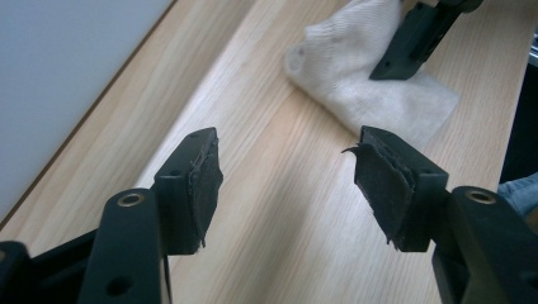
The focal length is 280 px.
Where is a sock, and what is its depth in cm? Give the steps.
Location: (360, 70)
Endpoints: (322, 22), (443, 123)
Size in pixels = sqrt((443 - 322)**2 + (123 - 22)**2) = 158 px
Physical size ~ 7.9 cm
Distance = focal length * physical size / size in pixels = 280 * 7.9 / 158 = 14.0 cm
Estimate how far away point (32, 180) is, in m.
0.134
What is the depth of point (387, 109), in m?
0.140
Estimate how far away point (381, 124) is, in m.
0.141
